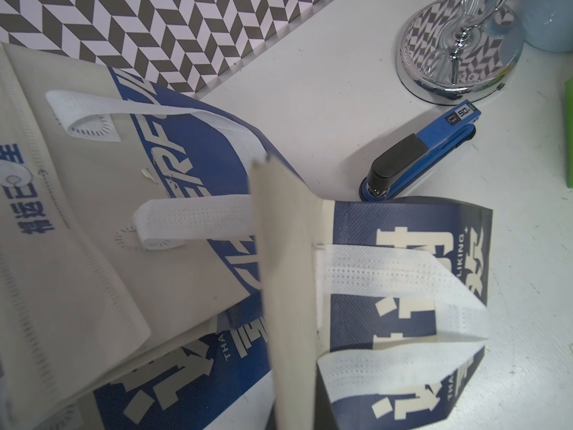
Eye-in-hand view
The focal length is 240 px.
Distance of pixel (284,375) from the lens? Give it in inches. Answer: About 2.4 inches from the camera.
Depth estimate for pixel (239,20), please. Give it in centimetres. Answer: 38.9 centimetres from the camera.
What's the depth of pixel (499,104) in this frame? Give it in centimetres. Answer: Pixel (499,104) sits about 31.7 centimetres away.
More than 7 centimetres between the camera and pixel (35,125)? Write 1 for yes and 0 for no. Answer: 1
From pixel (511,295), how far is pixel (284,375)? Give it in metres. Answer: Looks like 0.317 metres.
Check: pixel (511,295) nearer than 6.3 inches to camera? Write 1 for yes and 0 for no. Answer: 0
